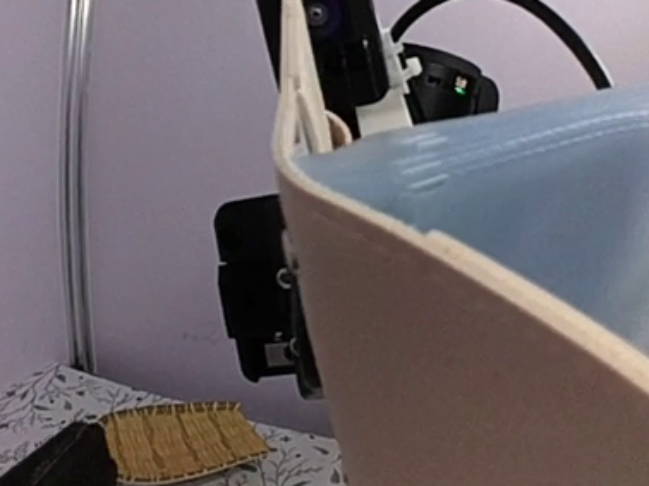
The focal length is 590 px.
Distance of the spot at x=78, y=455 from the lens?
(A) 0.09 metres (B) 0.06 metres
(A) 0.09 metres
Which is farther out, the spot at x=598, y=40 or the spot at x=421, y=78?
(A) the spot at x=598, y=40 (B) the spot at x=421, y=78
(A) the spot at x=598, y=40
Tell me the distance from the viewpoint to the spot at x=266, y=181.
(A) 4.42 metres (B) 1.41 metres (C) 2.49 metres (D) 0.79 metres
(D) 0.79 metres
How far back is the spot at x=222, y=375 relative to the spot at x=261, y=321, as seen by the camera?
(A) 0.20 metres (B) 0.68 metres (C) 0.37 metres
(B) 0.68 metres
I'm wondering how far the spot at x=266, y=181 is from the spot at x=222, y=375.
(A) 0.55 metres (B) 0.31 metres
(B) 0.31 metres
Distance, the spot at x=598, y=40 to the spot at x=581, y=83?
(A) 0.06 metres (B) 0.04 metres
(A) 0.06 metres
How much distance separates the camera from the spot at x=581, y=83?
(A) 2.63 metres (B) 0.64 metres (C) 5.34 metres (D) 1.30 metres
(B) 0.64 metres
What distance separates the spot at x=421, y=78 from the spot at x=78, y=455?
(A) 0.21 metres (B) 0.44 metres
(A) 0.21 metres
